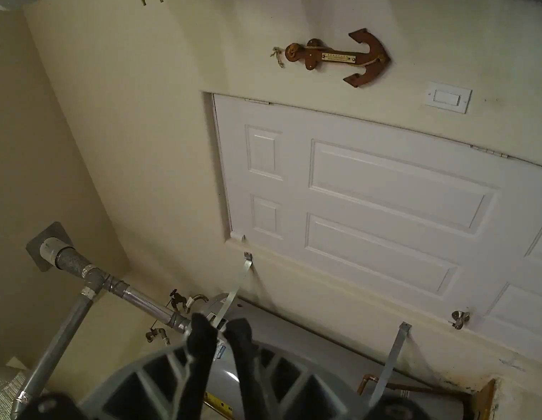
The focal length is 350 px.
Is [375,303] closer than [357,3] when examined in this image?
No

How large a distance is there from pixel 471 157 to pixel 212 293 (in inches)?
70.12

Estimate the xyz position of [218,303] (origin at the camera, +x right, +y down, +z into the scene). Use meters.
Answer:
(-0.284, 0.524, 1.908)

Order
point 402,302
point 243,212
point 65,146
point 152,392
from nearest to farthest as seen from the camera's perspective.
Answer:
point 152,392
point 402,302
point 243,212
point 65,146

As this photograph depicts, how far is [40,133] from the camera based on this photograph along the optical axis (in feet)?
6.174

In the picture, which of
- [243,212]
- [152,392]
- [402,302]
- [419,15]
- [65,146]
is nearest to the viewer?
[152,392]

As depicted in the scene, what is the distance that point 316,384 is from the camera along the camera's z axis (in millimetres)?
91

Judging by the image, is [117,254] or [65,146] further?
[117,254]

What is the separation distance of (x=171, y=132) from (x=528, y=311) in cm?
165.0

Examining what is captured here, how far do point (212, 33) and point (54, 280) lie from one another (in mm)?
2000

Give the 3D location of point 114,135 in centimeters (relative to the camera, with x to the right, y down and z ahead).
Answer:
(-85.5, -42.7, 185.2)

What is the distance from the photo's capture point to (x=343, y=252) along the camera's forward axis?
1.553 metres

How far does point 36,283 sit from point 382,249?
2170 millimetres

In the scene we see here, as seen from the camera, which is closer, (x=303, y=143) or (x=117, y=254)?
(x=303, y=143)

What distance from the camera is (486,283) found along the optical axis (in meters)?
1.275

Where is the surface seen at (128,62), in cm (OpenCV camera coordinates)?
(-61.2, -66.2, 147.4)

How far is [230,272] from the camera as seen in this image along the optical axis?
6.741 feet

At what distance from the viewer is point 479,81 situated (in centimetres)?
89.6

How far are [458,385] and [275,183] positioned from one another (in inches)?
51.46

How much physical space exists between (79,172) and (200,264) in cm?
104.1

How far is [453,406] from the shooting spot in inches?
58.42

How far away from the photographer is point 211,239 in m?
1.962

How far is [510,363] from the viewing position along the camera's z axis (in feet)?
4.467
